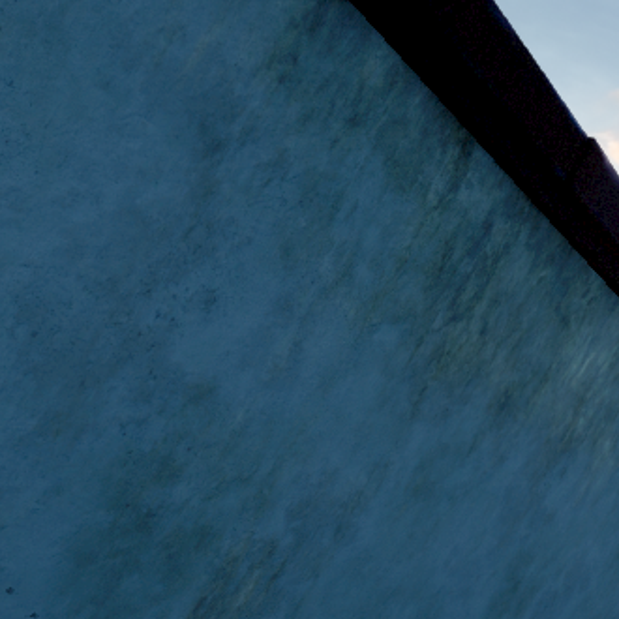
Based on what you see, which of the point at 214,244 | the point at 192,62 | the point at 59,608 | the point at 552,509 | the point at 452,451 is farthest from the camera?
the point at 552,509

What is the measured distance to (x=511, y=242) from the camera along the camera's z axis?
231cm

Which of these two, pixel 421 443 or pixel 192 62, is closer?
pixel 192 62

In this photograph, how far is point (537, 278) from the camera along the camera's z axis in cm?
252

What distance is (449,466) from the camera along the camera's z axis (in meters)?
2.67

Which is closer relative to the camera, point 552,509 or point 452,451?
point 452,451

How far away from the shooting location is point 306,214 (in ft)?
5.36

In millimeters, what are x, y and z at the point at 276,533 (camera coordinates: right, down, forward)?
(-126, 712, 2130)

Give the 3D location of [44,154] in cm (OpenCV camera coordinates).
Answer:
(-54, -31, 111)

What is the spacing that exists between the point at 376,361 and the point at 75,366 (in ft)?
3.40

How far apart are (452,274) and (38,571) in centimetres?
153

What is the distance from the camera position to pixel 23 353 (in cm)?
128

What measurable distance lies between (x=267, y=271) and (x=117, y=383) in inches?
19.1

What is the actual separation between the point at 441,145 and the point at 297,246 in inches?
22.9

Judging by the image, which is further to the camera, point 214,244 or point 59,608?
point 59,608

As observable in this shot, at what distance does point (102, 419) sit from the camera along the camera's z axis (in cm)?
149

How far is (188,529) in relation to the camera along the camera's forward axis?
1.85 meters

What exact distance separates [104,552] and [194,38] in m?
1.35

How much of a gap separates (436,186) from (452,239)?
231 mm

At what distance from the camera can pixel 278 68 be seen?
1380 millimetres

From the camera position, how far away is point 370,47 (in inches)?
60.3

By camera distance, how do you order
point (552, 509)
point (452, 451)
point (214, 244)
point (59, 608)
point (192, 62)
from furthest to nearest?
point (552, 509) > point (452, 451) > point (59, 608) > point (214, 244) > point (192, 62)

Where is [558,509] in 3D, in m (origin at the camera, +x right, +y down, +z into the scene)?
(1.22, 0.97, 3.55)
